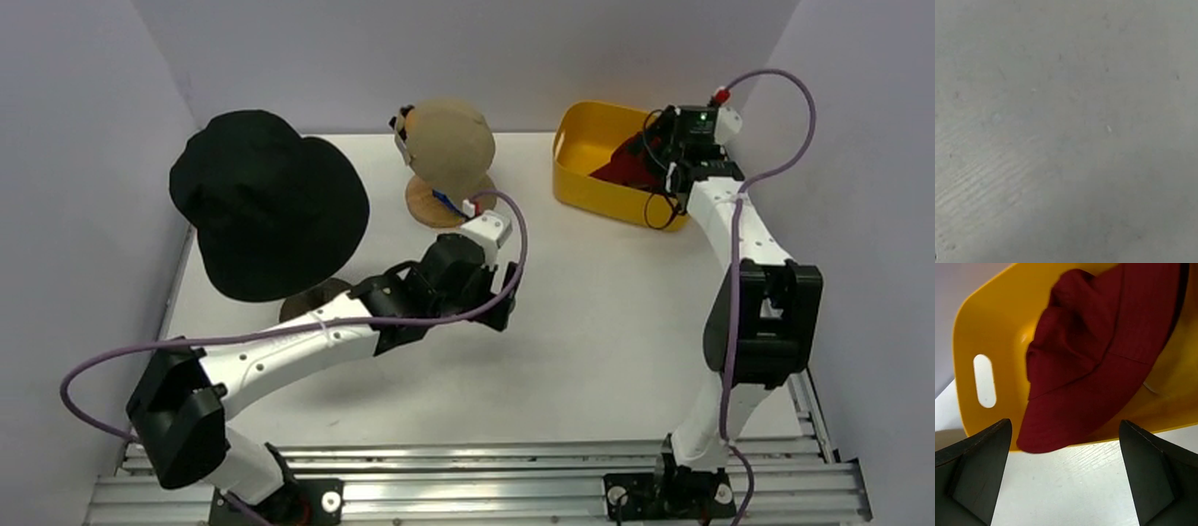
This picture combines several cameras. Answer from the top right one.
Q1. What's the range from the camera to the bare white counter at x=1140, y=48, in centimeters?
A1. around 32.7 centimeters

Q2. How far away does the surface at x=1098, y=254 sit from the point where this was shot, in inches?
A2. around 12.0 inches

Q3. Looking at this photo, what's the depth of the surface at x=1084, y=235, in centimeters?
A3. around 30.7 centimeters

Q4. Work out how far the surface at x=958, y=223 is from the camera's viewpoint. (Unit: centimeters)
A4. around 30.2 centimeters

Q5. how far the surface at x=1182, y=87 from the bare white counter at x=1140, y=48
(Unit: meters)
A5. around 0.035 meters

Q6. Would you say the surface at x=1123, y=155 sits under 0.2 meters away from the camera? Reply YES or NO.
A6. NO

